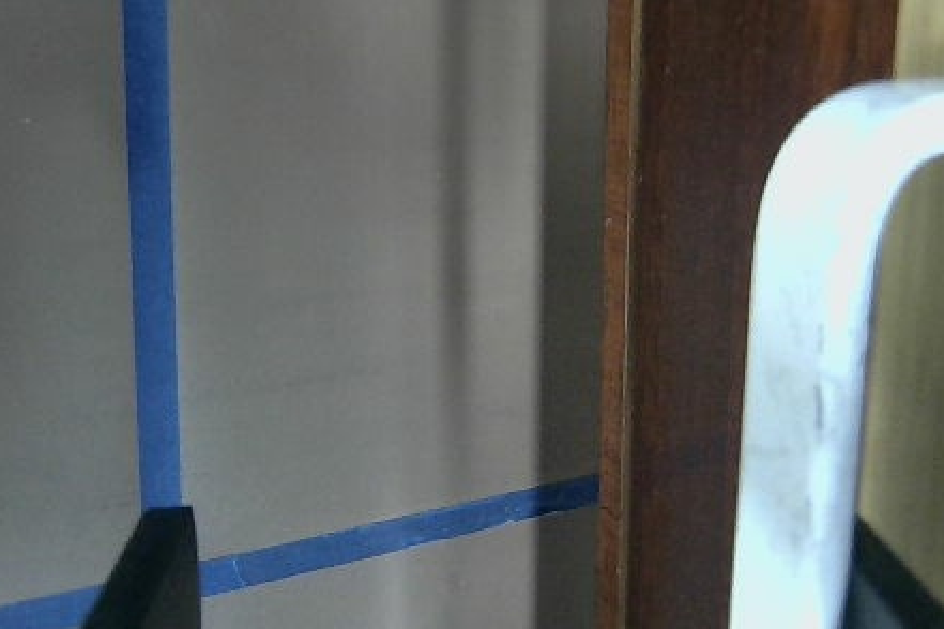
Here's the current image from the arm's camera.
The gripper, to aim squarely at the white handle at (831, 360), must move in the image up.
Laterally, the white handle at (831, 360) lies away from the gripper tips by 4.1 cm to the right.
